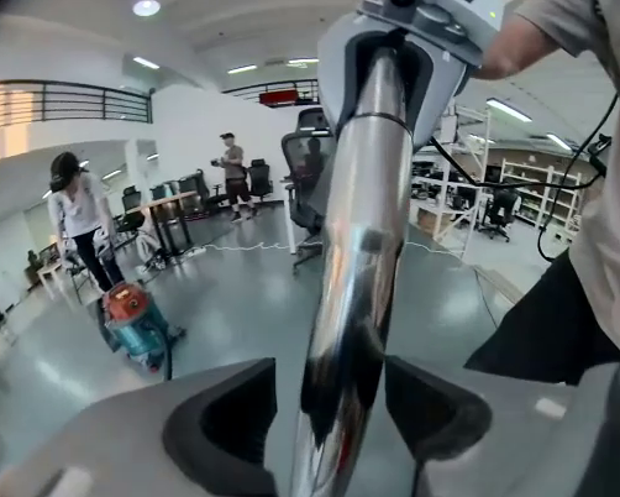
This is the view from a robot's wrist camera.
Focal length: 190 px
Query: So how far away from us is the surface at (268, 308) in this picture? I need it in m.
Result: Somewhere near 1.22 metres.
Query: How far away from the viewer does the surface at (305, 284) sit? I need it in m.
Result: Roughly 1.44 metres.
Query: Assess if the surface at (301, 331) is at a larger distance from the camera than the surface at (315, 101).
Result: no
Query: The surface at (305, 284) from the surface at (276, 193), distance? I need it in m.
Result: I'd say 3.75 metres.
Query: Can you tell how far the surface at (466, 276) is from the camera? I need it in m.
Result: Close to 1.31 metres.
